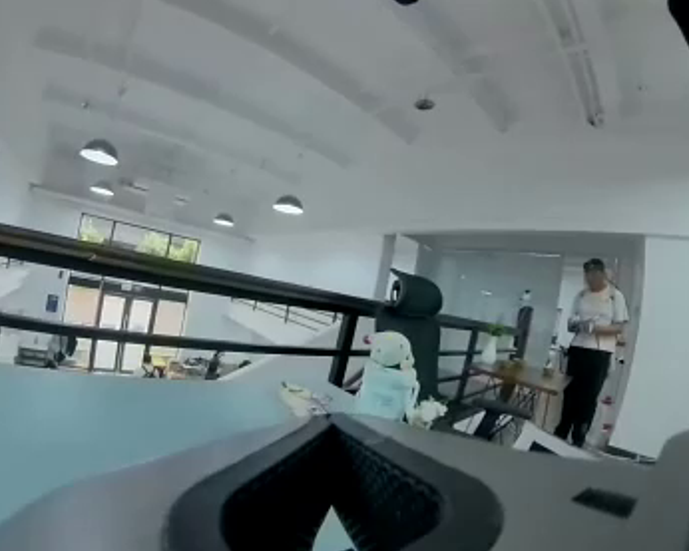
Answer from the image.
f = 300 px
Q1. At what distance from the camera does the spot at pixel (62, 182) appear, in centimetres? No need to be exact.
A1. approx. 458 centimetres

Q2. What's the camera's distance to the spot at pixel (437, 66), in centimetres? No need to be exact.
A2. approx. 323 centimetres

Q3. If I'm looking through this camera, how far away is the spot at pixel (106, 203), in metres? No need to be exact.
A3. approx. 5.48 metres

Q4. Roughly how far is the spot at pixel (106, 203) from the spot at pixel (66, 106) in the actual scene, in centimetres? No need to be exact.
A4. approx. 266 centimetres

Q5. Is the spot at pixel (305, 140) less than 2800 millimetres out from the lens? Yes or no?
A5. no

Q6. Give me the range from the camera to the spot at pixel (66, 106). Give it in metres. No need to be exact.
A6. approx. 3.36 metres

